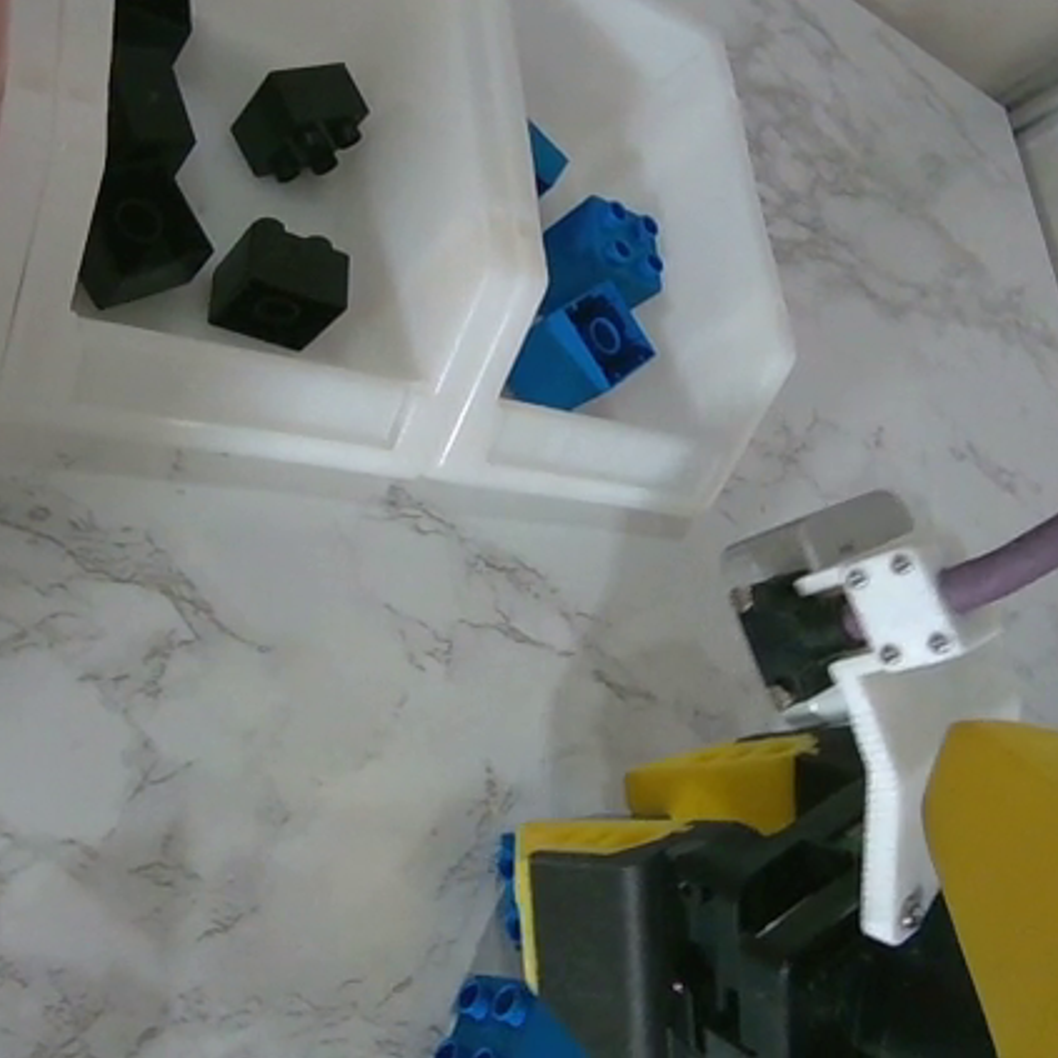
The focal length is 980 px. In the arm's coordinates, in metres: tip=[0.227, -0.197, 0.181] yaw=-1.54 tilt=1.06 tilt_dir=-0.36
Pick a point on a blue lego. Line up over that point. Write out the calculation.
Blue lego: at (589, 343)
Where the gripper would land: (11, 832)
Offset right in the image: about 0.150 m
Offset up in the image: about 0.162 m
Image right, in the arm's axes = (cos(yaw), sin(yaw)) = (cos(-1.54), sin(-1.54)) = (0.031, -1.000)
Image up, in the arm's axes = (-sin(yaw), cos(yaw)) = (1.000, 0.031)
Move = offset right * image right + offset up * image up = 0.150 * (0.031, -1.000) + 0.162 * (1.000, 0.031) = (0.167, -0.145) m
Target = tip + move = (0.227, -0.197) + (0.167, -0.145) = (0.394, -0.342) m
Distance to move = sqrt(0.167^2 + (-0.145)^2) = 0.221 m
Lined up to begin with (within 0.02 m)? 0.221 >= 0.02, so no
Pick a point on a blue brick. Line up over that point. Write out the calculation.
Blue brick: at (601, 243)
Where the gripper would land: (11, 832)
Offset right in the image: about 0.157 m
Offset up in the image: about 0.206 m
Image right, in the arm's axes = (cos(yaw), sin(yaw)) = (cos(-1.54), sin(-1.54)) = (0.031, -1.000)
Image up, in the arm's axes = (-sin(yaw), cos(yaw)) = (1.000, 0.031)
Move = offset right * image right + offset up * image up = 0.157 * (0.031, -1.000) + 0.206 * (1.000, 0.031) = (0.211, -0.151) m
Target = tip + move = (0.227, -0.197) + (0.211, -0.151) = (0.438, -0.348) m
Distance to move = sqrt(0.211^2 + (-0.151)^2) = 0.259 m
Lined up to begin with (within 0.02 m)? 0.259 >= 0.02, so no
